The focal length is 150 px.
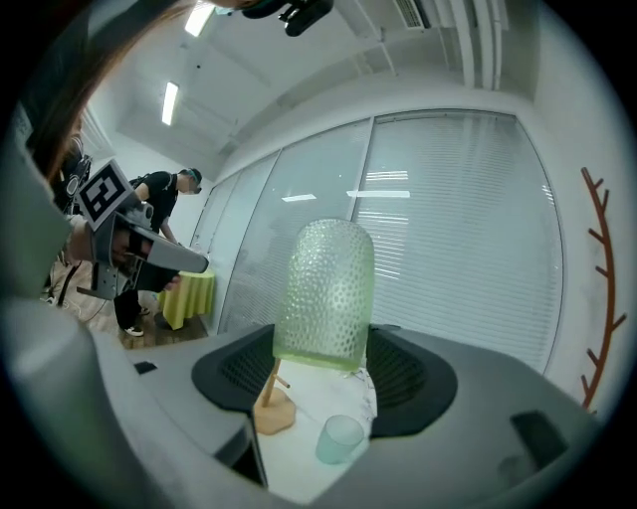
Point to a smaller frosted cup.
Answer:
[341, 439]

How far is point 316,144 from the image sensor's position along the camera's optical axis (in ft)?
3.876

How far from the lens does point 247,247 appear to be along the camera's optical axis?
130.4cm

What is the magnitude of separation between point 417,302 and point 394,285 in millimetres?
115

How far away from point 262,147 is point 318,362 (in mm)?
2596

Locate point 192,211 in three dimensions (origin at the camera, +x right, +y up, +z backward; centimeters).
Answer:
(-312.4, 98.7, -298.6)

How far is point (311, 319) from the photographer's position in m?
0.075

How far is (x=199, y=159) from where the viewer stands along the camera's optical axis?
2842 mm

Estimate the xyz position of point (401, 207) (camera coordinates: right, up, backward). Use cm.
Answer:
(39.3, 21.1, -65.2)

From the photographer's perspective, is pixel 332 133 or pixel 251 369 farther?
pixel 332 133

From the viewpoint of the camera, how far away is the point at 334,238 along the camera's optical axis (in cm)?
9.9

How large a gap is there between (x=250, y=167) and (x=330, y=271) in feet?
8.121

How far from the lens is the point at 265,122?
2.213m

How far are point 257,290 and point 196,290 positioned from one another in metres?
0.775

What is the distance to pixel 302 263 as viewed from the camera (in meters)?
0.096

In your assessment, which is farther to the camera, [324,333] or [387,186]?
[387,186]

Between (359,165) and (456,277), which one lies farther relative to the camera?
(359,165)

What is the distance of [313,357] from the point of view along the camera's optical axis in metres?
0.067
